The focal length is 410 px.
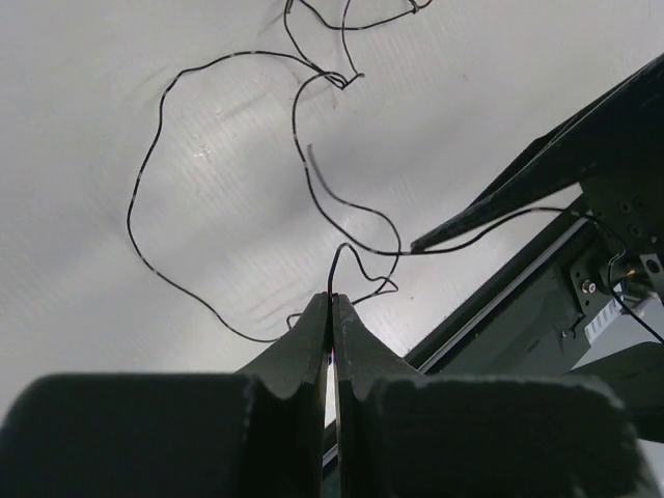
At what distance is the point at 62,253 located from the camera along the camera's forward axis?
229 millimetres

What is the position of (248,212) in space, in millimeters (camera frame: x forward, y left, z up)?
(266, 53, 28)

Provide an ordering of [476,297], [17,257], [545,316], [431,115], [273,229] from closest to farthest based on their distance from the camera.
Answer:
[17,257] → [273,229] → [431,115] → [476,297] → [545,316]

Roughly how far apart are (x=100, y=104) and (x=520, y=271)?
37.0 centimetres

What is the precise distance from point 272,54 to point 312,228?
0.375 ft

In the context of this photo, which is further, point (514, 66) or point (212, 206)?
point (514, 66)

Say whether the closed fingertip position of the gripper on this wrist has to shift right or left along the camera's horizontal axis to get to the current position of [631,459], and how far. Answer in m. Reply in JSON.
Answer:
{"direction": "right", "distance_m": 0.023}

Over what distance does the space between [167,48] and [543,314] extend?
40.2 cm

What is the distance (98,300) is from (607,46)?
0.478 m

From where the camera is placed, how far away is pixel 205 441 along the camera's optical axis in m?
0.030

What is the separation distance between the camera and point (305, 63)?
0.256m

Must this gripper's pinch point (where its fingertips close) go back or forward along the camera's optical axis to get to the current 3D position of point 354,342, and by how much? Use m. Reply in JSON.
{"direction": "back", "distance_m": 0.055}

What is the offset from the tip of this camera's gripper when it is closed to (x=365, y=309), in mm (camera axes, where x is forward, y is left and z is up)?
(174, -30, -26)

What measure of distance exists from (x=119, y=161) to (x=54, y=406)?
0.753 feet

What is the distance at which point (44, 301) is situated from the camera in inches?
9.07

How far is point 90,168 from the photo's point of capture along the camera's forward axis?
0.734ft

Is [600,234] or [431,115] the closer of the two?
[431,115]

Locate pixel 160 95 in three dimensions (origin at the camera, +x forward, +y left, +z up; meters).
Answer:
(0.229, 0.096, 0.090)

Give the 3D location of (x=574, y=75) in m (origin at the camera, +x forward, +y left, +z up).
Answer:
(0.365, -0.224, 0.165)

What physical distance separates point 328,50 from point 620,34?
312 mm

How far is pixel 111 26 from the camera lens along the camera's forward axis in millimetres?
212

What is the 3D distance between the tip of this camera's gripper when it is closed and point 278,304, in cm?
14.7

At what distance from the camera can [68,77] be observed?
0.689 ft

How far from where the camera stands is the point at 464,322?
1.235ft

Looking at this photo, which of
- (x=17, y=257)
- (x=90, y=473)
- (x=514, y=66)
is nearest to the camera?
(x=90, y=473)

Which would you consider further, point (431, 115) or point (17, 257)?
point (431, 115)

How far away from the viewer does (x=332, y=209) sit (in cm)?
29.1
